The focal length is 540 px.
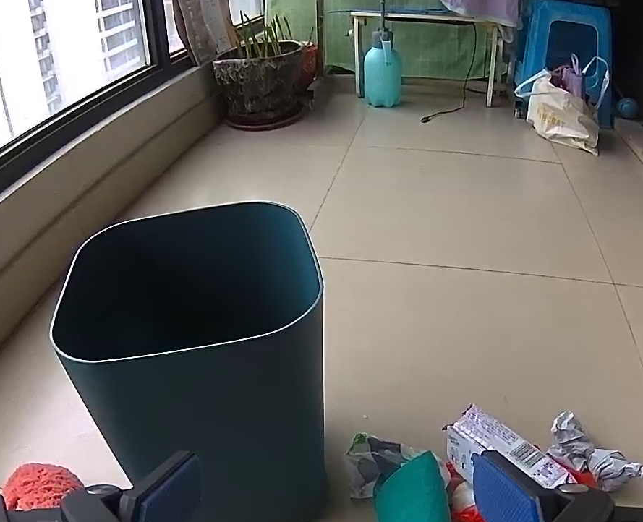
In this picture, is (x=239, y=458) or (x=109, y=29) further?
(x=109, y=29)

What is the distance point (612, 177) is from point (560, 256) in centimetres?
52.3

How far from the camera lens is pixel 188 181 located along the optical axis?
4.388ft

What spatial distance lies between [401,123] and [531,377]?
1.101 m

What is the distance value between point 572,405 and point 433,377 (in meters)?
0.202

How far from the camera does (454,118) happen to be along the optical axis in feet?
5.558

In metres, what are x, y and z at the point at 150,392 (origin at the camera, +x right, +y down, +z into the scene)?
(-0.126, 0.094, 0.376)

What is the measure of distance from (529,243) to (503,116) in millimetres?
857

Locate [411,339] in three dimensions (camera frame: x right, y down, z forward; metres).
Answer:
(0.136, 0.117, 0.800)

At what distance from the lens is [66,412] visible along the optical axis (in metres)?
0.690

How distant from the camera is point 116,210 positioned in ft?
3.940

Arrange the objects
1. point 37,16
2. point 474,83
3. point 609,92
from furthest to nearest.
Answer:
point 474,83 → point 609,92 → point 37,16

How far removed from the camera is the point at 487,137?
1.542 metres

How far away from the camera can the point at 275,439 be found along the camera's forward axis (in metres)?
0.441

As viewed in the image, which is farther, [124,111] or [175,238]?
[124,111]

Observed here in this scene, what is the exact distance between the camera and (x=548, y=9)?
152.1 centimetres

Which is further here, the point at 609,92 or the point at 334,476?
the point at 609,92

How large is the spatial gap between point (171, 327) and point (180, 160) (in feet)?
3.268

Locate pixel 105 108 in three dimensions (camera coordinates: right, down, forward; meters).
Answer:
(-0.514, -0.377, 1.197)

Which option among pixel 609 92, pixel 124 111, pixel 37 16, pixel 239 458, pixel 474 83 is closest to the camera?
pixel 239 458

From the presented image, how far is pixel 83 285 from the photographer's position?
1.557 feet

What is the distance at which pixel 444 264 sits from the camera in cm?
96.9

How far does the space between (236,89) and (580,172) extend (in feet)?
3.376
